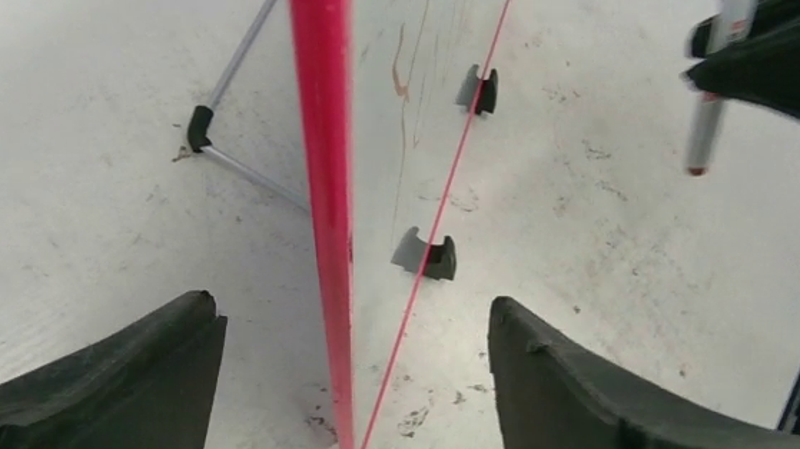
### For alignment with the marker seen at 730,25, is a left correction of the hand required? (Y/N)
N

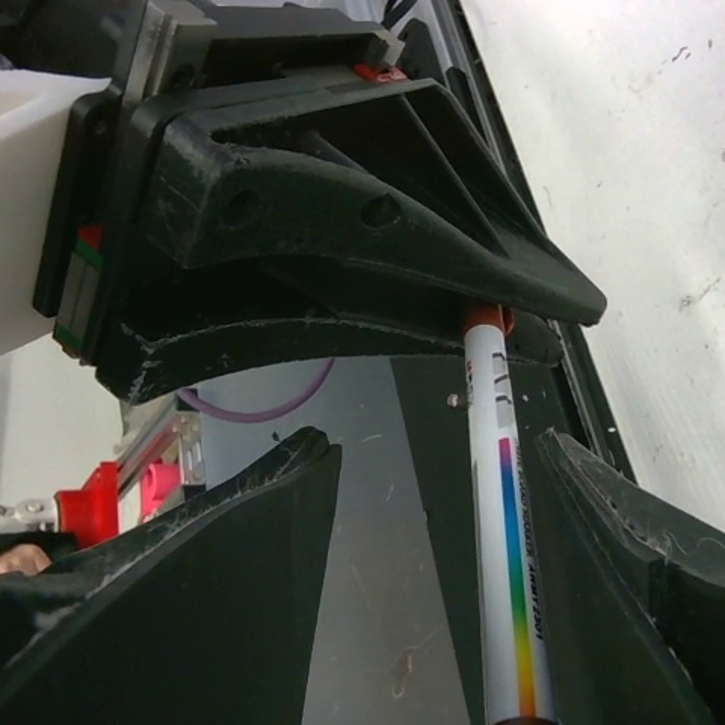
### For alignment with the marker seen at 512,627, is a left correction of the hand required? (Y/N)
N

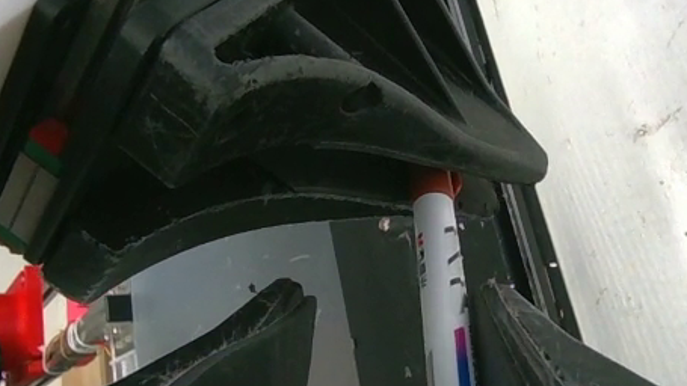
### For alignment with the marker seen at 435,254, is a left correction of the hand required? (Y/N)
N

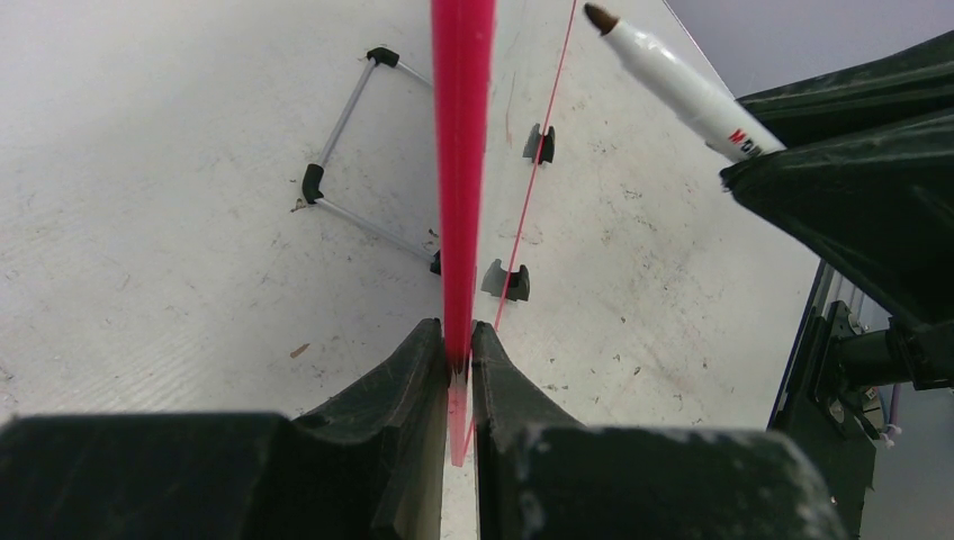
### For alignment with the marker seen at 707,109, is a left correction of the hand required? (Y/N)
N

